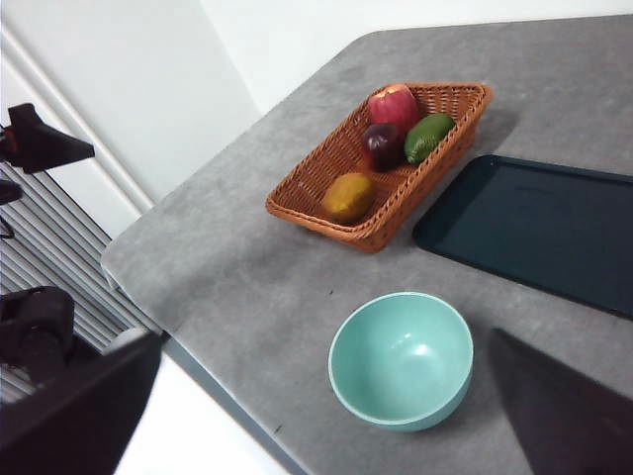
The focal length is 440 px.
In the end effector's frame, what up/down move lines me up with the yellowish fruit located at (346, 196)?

down: 0.080 metres

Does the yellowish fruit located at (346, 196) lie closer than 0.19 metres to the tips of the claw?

no

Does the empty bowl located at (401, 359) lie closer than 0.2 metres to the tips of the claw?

no

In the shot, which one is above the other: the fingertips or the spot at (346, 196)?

the spot at (346, 196)

